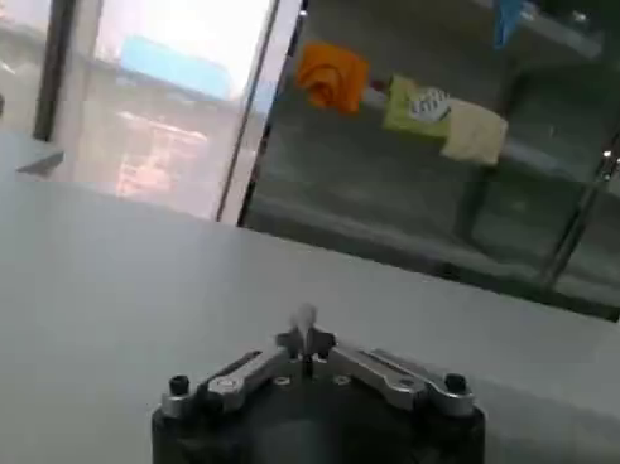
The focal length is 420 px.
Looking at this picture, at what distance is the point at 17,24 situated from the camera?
1.383 metres

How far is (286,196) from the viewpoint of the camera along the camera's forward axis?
124.6 centimetres

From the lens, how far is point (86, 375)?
0.713ft

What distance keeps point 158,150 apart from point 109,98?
0.255 meters

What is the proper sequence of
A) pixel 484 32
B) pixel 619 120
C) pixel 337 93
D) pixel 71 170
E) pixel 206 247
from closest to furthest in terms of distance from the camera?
1. pixel 206 247
2. pixel 337 93
3. pixel 619 120
4. pixel 484 32
5. pixel 71 170

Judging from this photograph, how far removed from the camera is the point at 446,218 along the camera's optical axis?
1718mm

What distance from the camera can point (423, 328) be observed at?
1.516 ft

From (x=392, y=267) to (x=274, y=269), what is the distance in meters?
0.243

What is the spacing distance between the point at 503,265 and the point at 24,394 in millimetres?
1430

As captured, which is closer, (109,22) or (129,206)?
(129,206)

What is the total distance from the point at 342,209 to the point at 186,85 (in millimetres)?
777

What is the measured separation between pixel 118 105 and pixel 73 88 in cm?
16.2

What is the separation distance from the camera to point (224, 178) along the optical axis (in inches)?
64.84

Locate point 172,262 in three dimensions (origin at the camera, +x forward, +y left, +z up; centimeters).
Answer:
(39.7, 13.4, -3.0)

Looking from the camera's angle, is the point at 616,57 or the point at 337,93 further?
the point at 616,57

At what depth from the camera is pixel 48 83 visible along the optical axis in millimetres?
1437

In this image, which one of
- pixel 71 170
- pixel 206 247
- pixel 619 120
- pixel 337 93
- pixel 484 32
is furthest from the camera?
pixel 71 170

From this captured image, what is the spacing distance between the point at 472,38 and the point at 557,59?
11.17 inches

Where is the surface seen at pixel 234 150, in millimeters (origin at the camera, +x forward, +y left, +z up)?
(1499, 277, 295)

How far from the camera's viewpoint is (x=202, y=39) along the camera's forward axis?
151.0 cm

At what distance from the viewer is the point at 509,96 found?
1637mm

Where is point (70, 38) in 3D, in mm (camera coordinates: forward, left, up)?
(1425, 857, 693)

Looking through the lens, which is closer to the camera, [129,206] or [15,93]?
[129,206]
